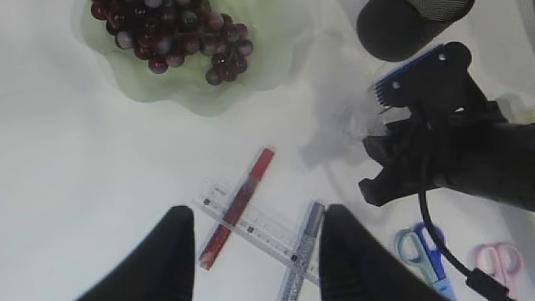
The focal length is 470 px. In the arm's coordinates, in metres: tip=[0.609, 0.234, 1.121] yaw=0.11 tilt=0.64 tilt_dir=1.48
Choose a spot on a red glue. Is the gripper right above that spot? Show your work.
Red glue: pixel (239, 205)
Going straight down, the gripper lands at: (198, 238)
Offset right in the picture ≈ 0.039 m
Offset up in the picture ≈ 0.031 m
Picture right, in the arm's axes = (cos(yaw), sin(yaw)) = (cos(0.11), sin(0.11)) = (0.994, 0.110)
Picture up, in the arm's axes = (-sin(yaw), cos(yaw)) = (-0.110, 0.994)
Move = offset right * picture right + offset up * picture up = 0.039 * (0.994, 0.110) + 0.031 * (-0.110, 0.994) = (0.035, 0.035) m
New position = tip + move = (0.609, 0.234) + (0.035, 0.035) = (0.644, 0.269) m
Length of the move = sqrt(0.035^2 + 0.035^2) = 0.049 m
Lined up (within 0.02 m)? 0.049 >= 0.02, so no
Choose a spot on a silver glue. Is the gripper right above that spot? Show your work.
Silver glue: pixel (293, 277)
Going straight down, the gripper lands at: (198, 238)
Offset right in the picture ≈ 0.093 m
Offset up in the picture ≈ -0.035 m
Picture right, in the arm's axes = (cos(yaw), sin(yaw)) = (cos(0.11), sin(0.11)) = (0.994, 0.110)
Picture up, in the arm's axes = (-sin(yaw), cos(yaw)) = (-0.110, 0.994)
Move = offset right * picture right + offset up * picture up = 0.093 * (0.994, 0.110) + (-0.035) * (-0.110, 0.994) = (0.096, -0.025) m
New position = tip + move = (0.609, 0.234) + (0.096, -0.025) = (0.705, 0.209) m
Length of the move = sqrt(0.096^2 + (-0.025)^2) = 0.099 m
Lined up (within 0.02 m)? 0.099 >= 0.02, so no
